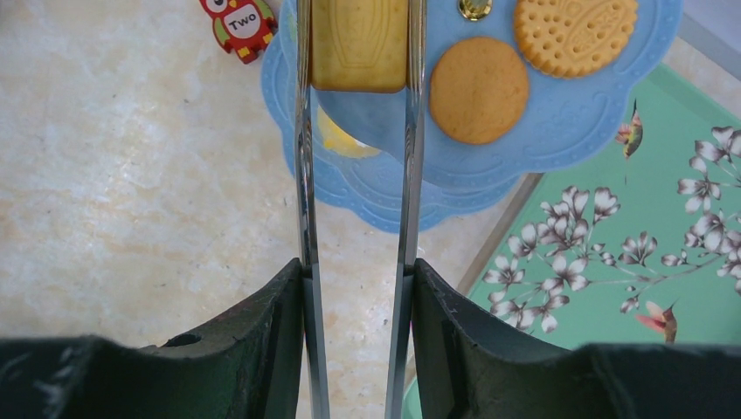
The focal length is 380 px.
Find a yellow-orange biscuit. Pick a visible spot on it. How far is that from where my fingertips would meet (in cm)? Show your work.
Where the fingertips would meet: at (360, 264), depth: about 14.9 cm
Yellow-orange biscuit: at (572, 32), depth: about 14.9 cm
Ahead = object depth - fingertip depth = 14.9 - 14.9 = 0.0 cm
Right of the fingertips: about 8.5 cm
Down from the fingertips: about -9.2 cm
Total distance = sqrt(ahead^2 + right^2 + down^2) = sqrt(0.0^2 + 8.5^2 + (-9.2)^2) = 12.5 cm
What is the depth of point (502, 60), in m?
0.155
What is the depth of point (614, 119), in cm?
15.6
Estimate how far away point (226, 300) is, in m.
0.371
